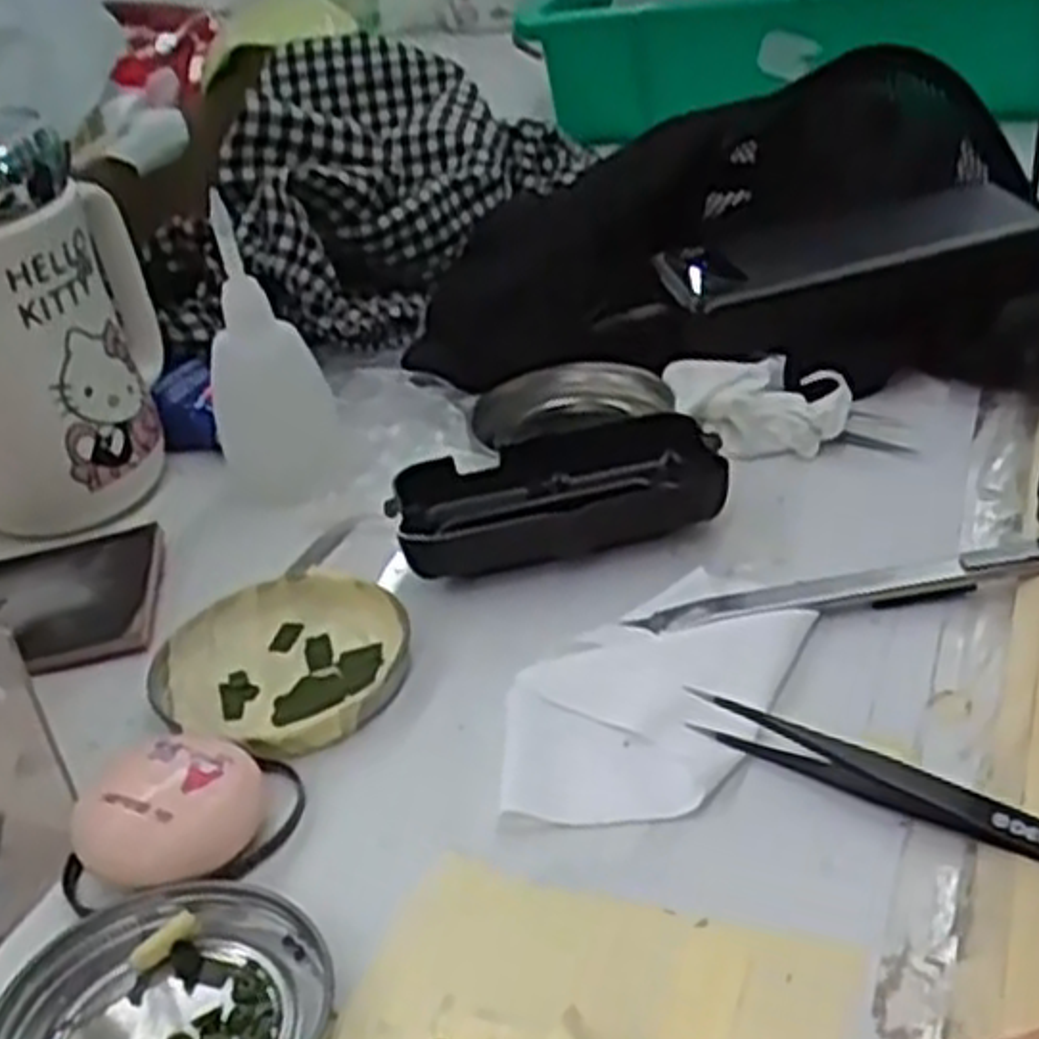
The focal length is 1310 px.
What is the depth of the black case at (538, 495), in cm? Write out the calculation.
Edges: (398, 536), (728, 461)
Physical size ≈ 11.5 cm
Size in the image = √((728 - 398)² + (536 - 461)²) = 338 px
Distance from the camera = focal length × physical size / size in the image = 1310 × 11.5 / 338 = 44.6 cm
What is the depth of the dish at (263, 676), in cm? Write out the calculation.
Edges: (149, 702), (410, 625)
Physical size ≈ 8.5 cm
Size in the image = √((410 - 149)² + (702 - 625)²) = 272 px
Distance from the camera = focal length × physical size / size in the image = 1310 × 8.5 / 272 = 40.9 cm
